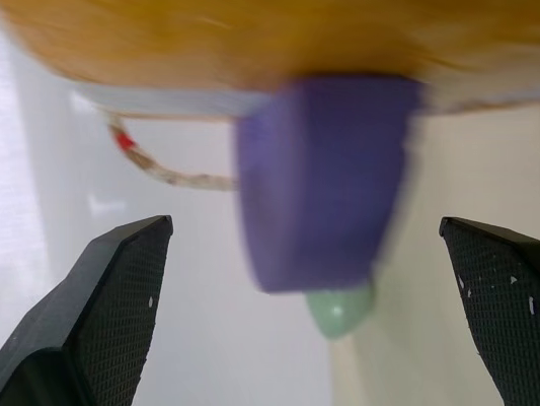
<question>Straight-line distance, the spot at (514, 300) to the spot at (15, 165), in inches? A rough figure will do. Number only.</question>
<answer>22</answer>
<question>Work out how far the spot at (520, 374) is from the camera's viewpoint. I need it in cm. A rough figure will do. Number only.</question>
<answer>7</answer>
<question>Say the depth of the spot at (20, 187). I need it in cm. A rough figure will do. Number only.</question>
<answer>51</answer>
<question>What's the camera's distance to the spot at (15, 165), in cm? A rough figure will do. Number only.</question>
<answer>50</answer>
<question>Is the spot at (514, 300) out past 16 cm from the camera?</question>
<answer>No</answer>
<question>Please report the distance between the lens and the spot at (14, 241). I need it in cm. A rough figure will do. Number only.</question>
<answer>52</answer>
